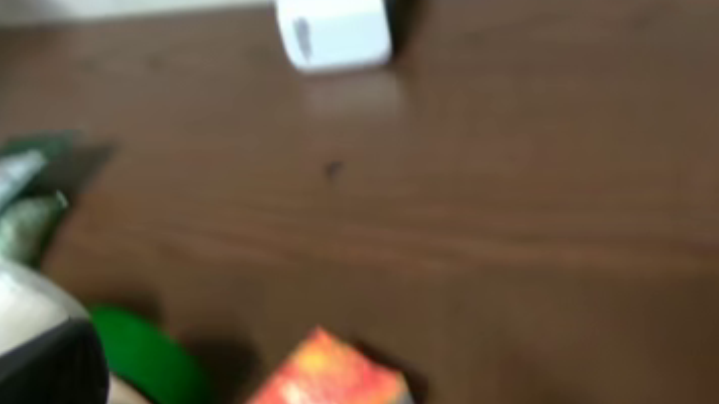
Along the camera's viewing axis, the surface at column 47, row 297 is 0.320 m out.
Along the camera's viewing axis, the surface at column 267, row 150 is 0.473 m out.
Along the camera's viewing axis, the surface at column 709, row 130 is 0.369 m out.
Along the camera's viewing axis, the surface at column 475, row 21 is 0.539 m out.
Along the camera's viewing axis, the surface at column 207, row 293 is 0.381 m out.
